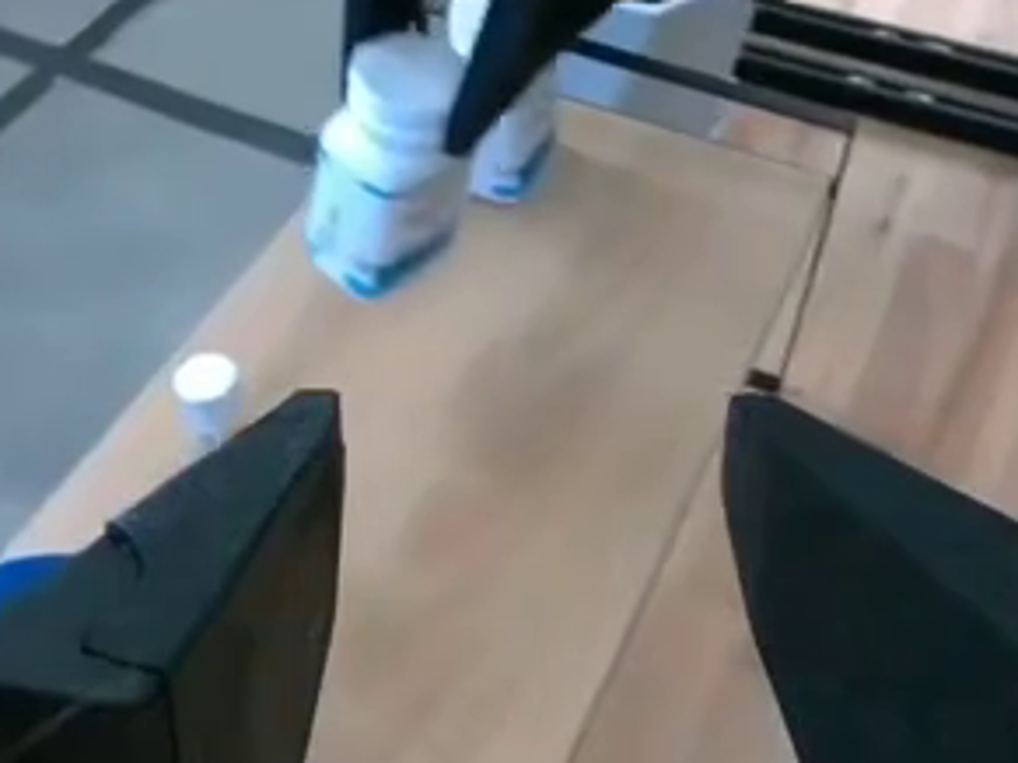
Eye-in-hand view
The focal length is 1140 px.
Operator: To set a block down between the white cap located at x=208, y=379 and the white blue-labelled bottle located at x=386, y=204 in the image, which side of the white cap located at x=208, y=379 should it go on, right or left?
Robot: Right
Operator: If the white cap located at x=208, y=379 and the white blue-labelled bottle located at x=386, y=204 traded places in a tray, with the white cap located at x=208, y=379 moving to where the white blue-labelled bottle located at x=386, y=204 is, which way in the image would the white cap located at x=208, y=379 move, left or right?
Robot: Right
